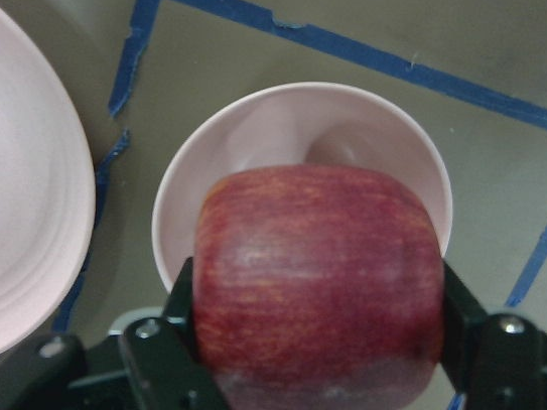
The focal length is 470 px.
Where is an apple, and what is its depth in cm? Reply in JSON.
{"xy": [318, 264], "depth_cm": 11.6}
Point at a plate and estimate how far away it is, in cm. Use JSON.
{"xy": [21, 172], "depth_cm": 22.1}
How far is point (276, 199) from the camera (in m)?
0.126
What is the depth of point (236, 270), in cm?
11.6
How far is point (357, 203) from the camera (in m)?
0.126
